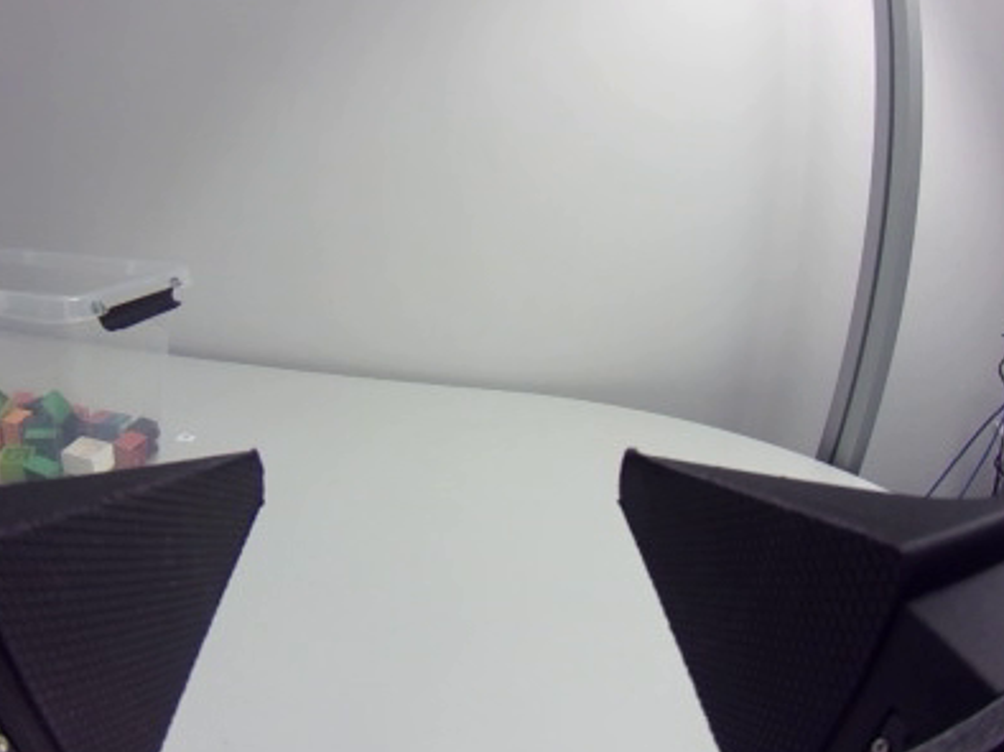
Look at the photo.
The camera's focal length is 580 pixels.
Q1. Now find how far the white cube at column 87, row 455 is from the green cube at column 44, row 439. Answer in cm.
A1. 3.6

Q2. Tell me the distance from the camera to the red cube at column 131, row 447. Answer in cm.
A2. 42.7

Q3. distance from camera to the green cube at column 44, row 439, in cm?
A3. 34.5

